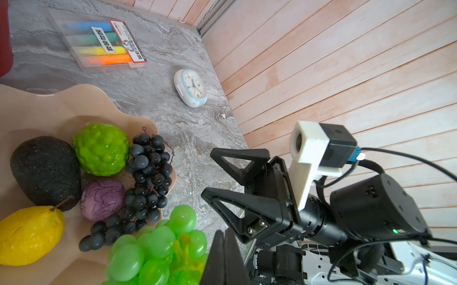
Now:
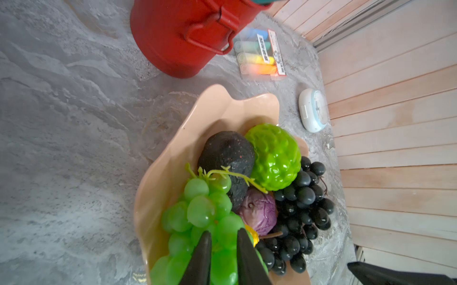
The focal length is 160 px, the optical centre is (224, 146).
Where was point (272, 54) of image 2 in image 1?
[121, 44]
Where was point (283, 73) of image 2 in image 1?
[140, 59]
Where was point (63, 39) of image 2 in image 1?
out of view
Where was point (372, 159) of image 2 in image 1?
[264, 117]
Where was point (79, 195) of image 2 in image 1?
out of view
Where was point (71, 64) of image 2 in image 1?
out of view
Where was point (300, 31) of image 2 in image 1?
[174, 17]
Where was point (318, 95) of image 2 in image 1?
[191, 74]
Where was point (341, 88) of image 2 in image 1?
[229, 64]
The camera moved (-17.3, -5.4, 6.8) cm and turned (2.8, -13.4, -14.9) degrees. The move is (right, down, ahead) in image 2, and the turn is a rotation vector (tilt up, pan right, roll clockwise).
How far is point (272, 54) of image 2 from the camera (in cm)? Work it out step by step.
Same point in image 1: (121, 44)
Lens distortion: small, but non-square pixels can throw off triangulation
Depth ≈ 31.9 cm
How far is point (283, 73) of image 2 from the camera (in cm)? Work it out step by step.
Same point in image 1: (140, 59)
Lens distortion: small, but non-square pixels can throw off triangulation
Depth ≈ 33.7 cm
